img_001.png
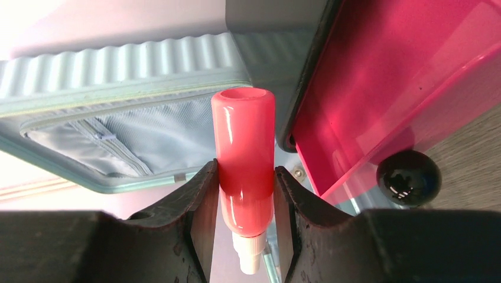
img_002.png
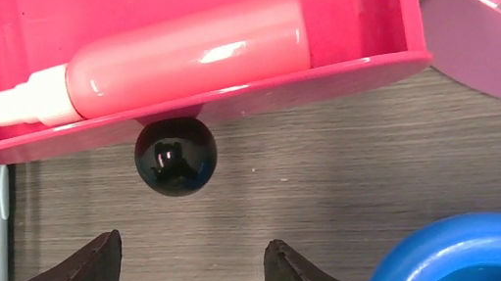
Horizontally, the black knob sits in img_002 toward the left.
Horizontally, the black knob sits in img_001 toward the right.
